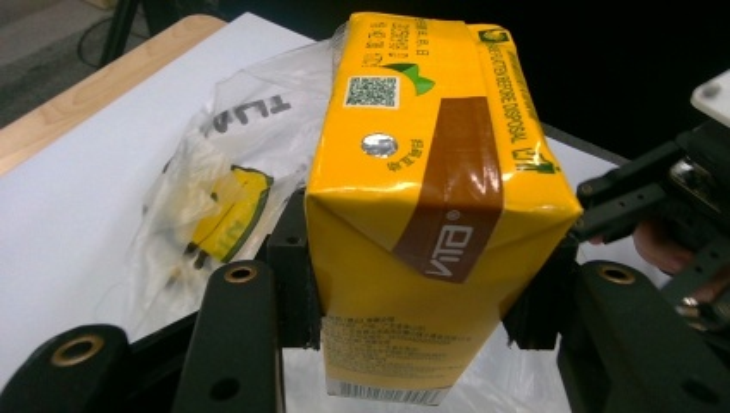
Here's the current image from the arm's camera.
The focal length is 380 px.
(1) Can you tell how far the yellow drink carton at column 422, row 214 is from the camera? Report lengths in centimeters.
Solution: 6.1 centimetres.
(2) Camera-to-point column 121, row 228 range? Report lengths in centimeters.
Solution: 25.0 centimetres.
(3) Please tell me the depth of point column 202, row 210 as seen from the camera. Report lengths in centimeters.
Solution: 21.5 centimetres.
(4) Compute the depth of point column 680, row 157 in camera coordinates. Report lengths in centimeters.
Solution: 19.7 centimetres.
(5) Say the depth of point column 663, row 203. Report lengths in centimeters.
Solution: 19.4 centimetres.
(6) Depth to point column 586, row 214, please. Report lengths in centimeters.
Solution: 20.3 centimetres.
